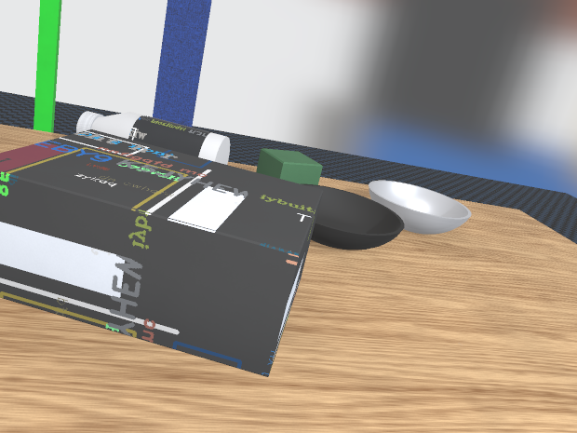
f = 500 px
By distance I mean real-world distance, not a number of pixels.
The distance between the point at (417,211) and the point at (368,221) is 44 millimetres.
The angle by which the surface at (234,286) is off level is 90°.
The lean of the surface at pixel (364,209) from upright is 36°.
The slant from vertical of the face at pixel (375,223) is 46°.
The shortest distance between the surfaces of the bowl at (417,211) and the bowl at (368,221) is 11 millimetres.
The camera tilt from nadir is 70°.
